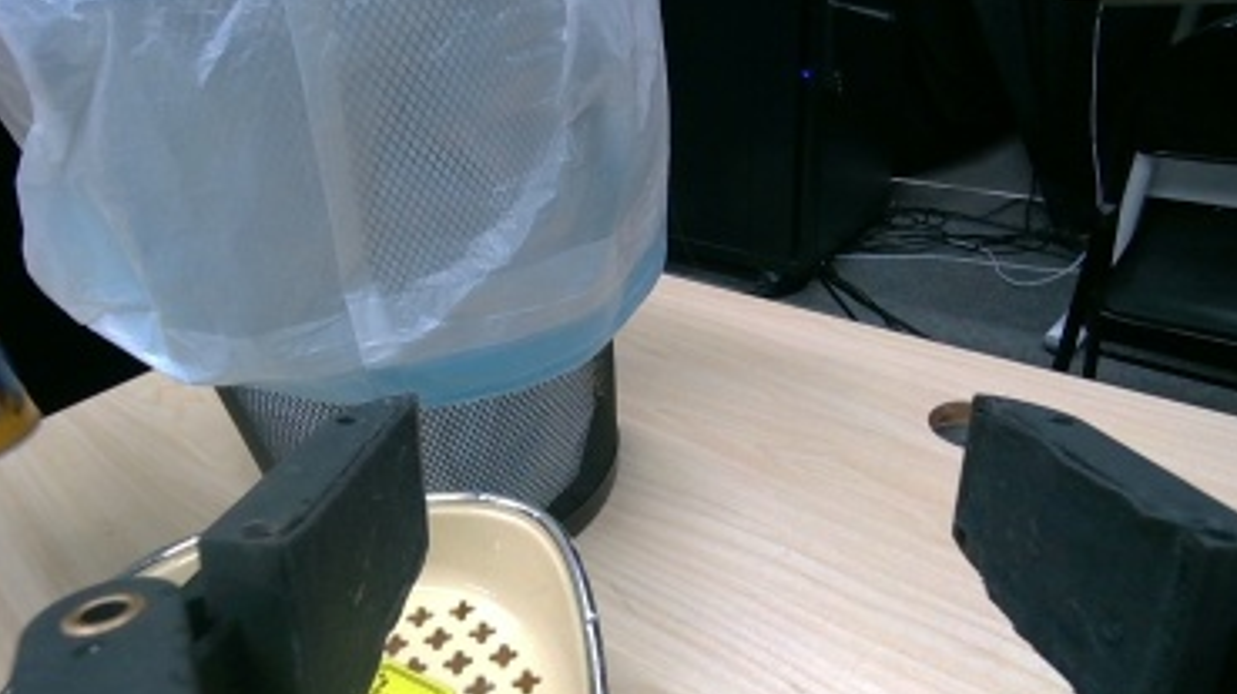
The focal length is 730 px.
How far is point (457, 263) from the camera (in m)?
0.257
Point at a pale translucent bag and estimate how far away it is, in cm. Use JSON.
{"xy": [343, 165], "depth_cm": 22.7}
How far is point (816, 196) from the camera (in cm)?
185.3
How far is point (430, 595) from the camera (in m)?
0.219
